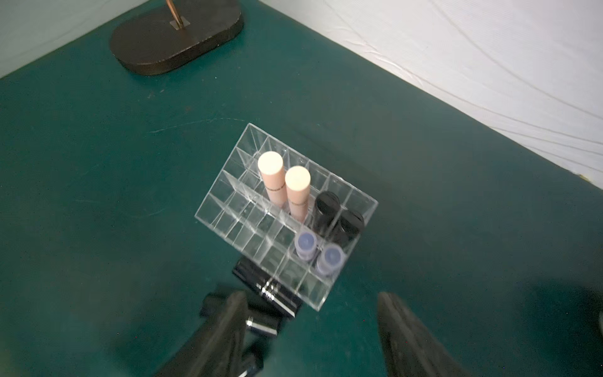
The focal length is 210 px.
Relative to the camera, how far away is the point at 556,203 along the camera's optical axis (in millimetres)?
292

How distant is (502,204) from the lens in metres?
0.286

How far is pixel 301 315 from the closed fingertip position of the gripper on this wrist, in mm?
144

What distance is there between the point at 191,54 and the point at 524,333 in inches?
22.12

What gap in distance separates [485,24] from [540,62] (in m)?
0.081

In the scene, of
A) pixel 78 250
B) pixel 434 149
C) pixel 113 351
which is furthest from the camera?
pixel 434 149

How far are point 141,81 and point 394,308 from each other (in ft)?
1.434

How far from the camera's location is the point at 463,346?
216 millimetres

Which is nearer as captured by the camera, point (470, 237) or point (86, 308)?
point (86, 308)

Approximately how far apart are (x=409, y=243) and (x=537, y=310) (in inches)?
5.83

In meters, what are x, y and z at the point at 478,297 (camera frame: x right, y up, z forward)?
(0.190, -0.119, 0.236)

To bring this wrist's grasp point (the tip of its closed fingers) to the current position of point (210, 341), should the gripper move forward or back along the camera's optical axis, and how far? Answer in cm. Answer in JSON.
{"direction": "back", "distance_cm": 3.5}

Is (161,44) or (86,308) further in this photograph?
(161,44)

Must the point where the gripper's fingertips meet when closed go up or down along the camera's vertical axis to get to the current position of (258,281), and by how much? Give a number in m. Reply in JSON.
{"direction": "down", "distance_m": 0.042}

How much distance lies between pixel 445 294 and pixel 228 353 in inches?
10.02

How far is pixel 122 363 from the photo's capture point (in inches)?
7.61

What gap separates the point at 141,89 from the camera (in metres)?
0.328

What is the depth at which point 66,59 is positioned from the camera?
0.343 meters

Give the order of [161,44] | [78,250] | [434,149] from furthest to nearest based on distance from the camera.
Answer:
[161,44] → [434,149] → [78,250]

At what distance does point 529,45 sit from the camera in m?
0.263

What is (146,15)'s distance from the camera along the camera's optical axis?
372 millimetres

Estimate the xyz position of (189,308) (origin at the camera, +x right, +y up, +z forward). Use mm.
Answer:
(-120, -118, 214)

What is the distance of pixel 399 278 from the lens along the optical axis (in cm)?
23.9

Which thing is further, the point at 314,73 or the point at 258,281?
the point at 314,73

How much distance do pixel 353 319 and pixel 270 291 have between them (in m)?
0.090

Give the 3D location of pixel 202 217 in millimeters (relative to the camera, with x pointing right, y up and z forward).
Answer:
(-125, -37, 252)

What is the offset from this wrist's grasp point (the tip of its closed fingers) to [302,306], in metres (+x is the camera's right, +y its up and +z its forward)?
(-0.005, -0.069, 0.127)
